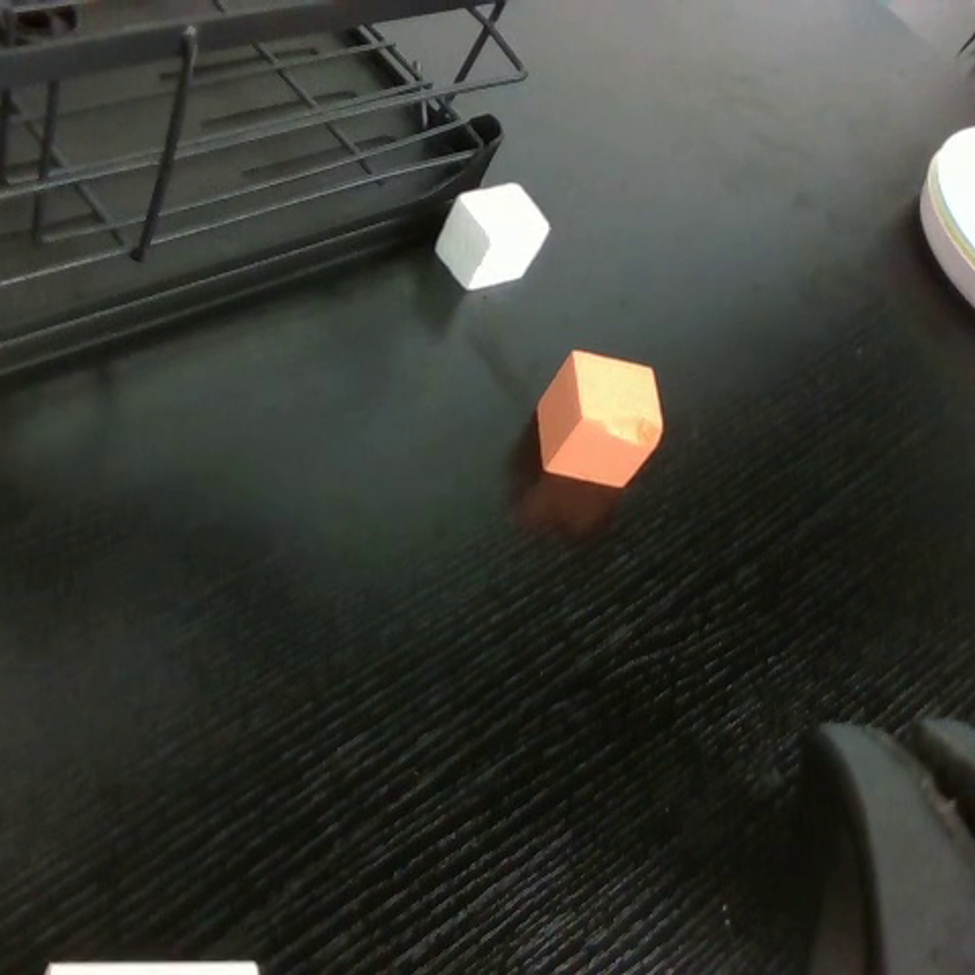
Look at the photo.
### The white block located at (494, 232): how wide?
Approx. 0.048 m.

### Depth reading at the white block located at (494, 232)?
Approx. 0.534 m.

